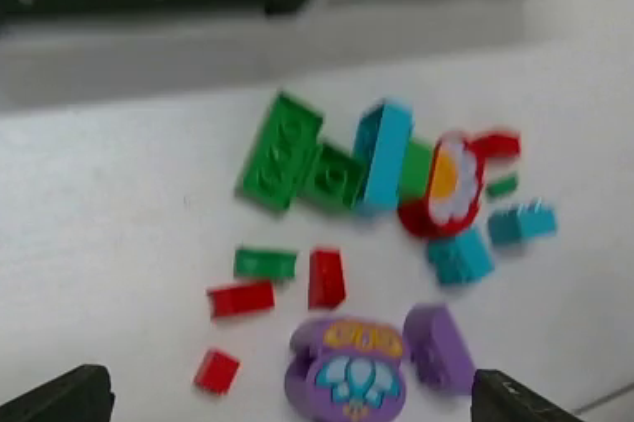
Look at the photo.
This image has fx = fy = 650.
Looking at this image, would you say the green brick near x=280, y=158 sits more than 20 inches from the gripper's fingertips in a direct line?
no
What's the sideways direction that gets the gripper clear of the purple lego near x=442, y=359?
left
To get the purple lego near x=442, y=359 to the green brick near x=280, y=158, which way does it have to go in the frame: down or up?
up
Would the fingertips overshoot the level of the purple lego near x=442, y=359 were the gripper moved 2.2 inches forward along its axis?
no
